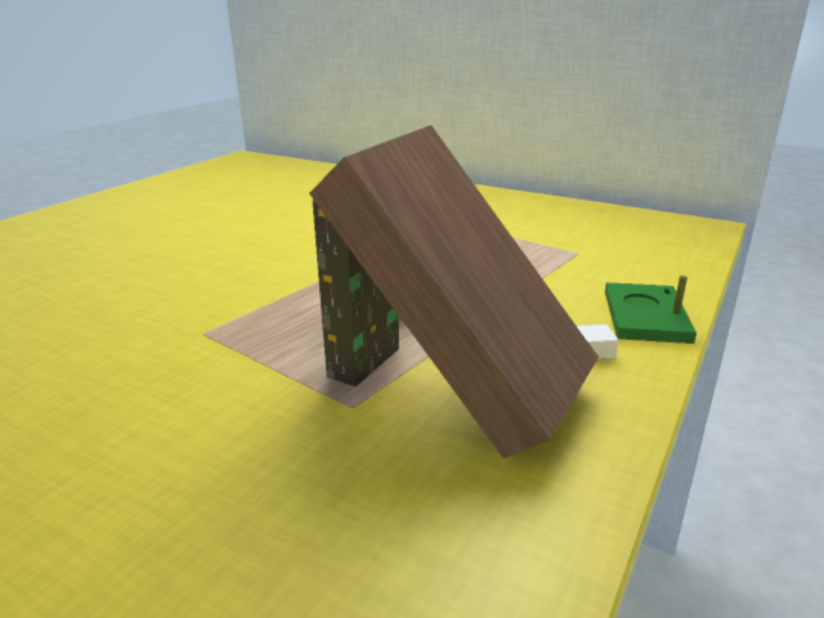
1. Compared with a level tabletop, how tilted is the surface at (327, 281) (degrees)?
about 90°
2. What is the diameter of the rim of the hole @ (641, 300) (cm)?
about 3.6 cm
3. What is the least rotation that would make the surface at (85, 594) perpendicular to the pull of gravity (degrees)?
about 0°
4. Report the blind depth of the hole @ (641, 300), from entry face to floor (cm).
about 0.4 cm
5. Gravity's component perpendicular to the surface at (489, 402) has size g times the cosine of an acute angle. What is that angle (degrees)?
about 90°
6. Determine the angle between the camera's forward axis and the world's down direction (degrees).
about 63°
